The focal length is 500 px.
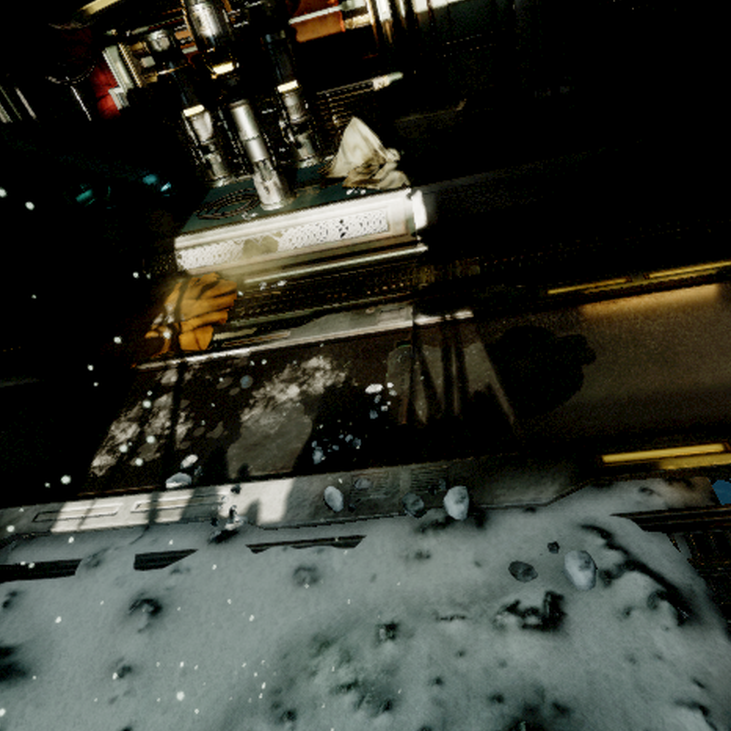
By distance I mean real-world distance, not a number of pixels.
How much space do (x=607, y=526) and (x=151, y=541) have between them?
8.39ft

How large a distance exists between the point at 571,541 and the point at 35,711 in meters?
2.57

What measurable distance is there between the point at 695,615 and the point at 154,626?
2.45 m

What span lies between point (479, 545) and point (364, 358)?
6.26ft

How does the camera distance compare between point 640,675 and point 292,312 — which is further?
point 292,312

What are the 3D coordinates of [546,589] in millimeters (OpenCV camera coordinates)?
(777, 953, 2098)

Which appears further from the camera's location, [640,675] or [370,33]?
[370,33]

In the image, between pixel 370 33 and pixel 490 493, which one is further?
pixel 370 33

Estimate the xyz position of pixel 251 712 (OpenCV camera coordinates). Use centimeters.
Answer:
(-45, 138, 206)

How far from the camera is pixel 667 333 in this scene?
3.26 meters

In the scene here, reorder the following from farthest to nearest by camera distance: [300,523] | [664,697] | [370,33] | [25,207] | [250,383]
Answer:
[25,207], [370,33], [250,383], [300,523], [664,697]

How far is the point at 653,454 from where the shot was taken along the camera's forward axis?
2.55 meters

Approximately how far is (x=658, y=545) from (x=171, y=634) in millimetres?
2348

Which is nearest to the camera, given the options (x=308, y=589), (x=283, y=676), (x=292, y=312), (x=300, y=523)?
(x=283, y=676)

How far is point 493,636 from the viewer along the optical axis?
1.94 metres

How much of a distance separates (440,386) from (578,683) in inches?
79.7

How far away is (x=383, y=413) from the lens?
343 cm

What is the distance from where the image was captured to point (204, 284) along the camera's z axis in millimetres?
5599

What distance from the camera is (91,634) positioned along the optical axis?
8.82ft

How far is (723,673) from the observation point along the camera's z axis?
5.60 feet

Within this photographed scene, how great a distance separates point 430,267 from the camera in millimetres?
4804

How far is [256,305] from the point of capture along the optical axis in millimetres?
5148

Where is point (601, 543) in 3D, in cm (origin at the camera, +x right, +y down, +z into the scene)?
(108, 81, 221)
